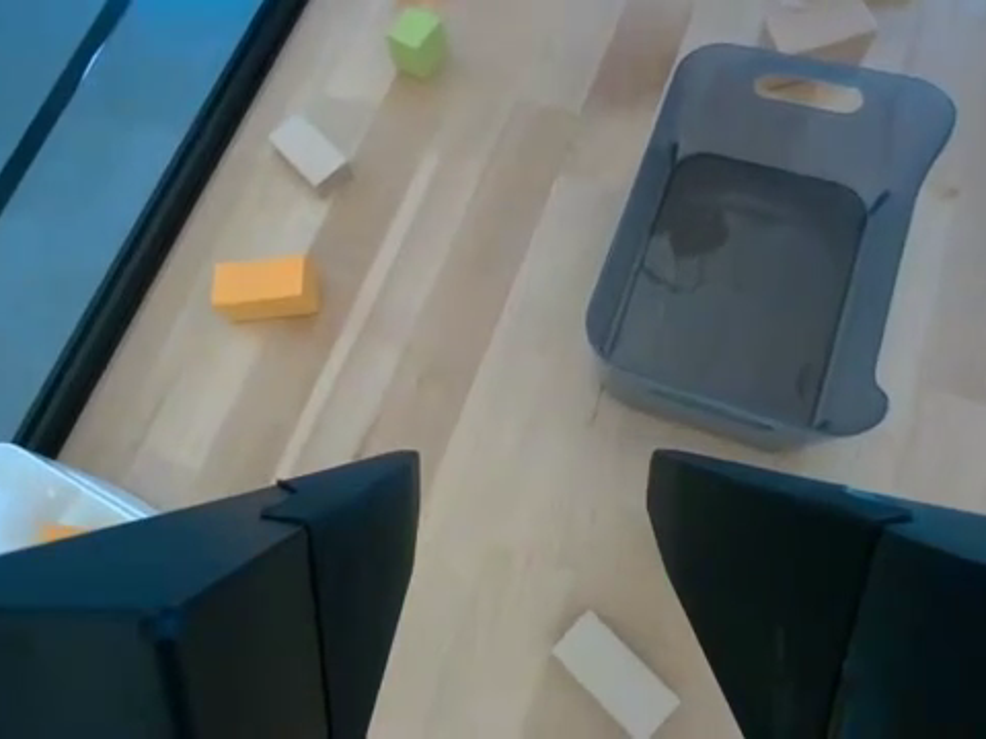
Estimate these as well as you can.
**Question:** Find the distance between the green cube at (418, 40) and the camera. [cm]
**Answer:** It's roughly 46.4cm from the lens.

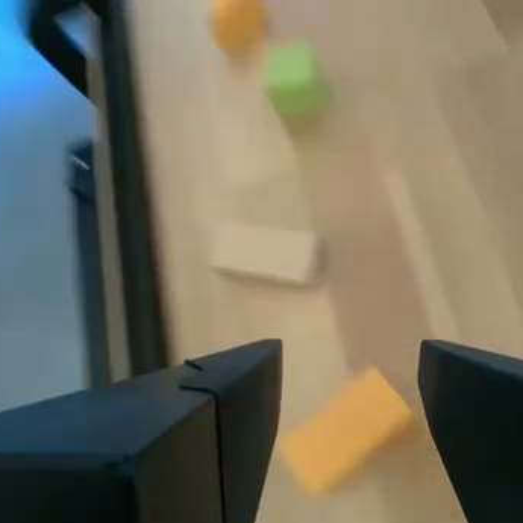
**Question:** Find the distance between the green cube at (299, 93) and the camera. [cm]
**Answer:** It's roughly 30.3cm from the lens.

